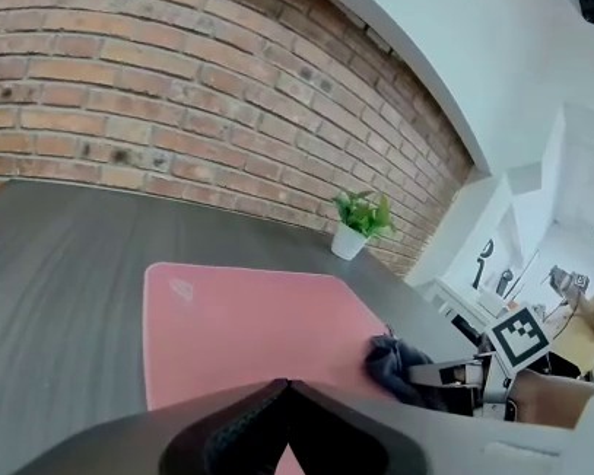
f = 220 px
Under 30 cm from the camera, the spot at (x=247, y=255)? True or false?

False

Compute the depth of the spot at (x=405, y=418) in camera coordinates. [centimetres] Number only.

5.6

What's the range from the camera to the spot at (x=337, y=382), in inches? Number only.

8.9

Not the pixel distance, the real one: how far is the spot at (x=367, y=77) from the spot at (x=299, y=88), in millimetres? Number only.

240

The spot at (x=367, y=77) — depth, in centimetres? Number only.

63.2

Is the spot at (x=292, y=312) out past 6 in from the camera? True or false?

True

